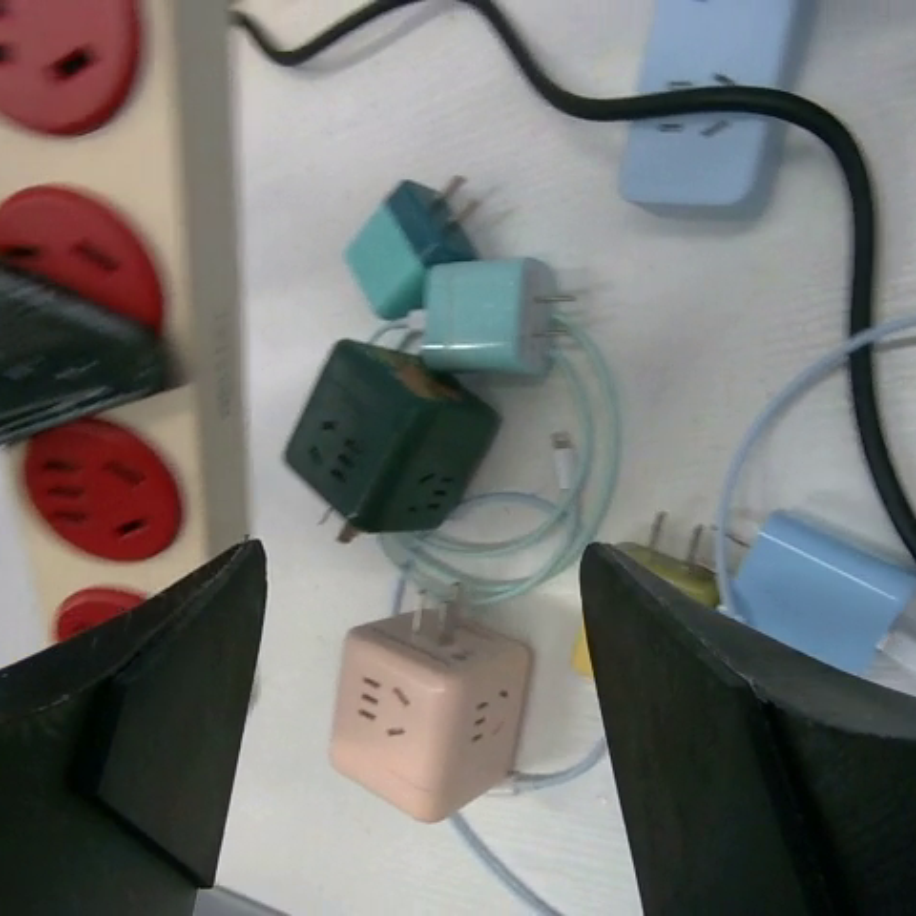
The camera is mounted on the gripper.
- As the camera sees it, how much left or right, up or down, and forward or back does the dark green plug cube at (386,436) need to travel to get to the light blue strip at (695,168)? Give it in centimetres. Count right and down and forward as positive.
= (9.7, -8.1, -3.8)
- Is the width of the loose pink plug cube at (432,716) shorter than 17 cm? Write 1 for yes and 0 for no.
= 1
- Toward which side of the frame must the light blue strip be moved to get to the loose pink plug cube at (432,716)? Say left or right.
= left
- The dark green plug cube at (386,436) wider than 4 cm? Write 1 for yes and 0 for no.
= 1
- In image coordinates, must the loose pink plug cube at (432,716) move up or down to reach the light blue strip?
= up
